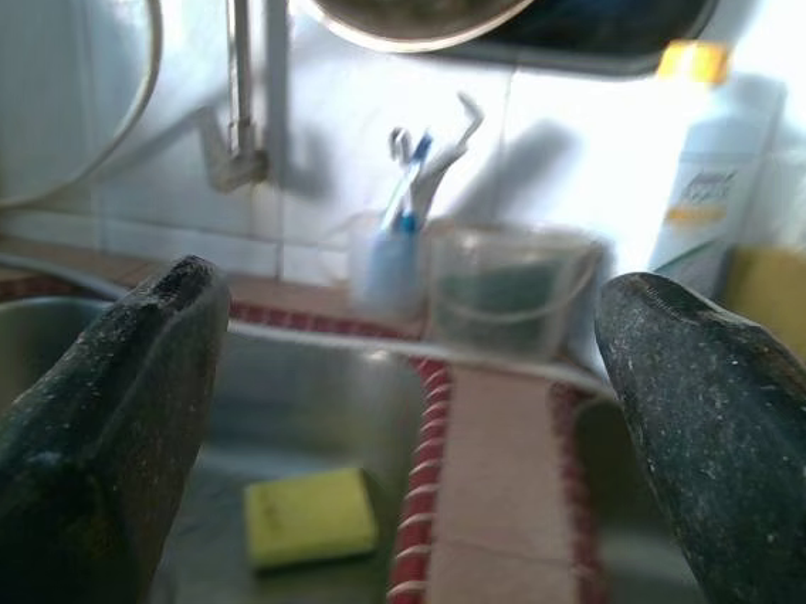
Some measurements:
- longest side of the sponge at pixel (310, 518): 97 mm
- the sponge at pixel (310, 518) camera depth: 443 mm
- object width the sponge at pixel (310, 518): 66 mm
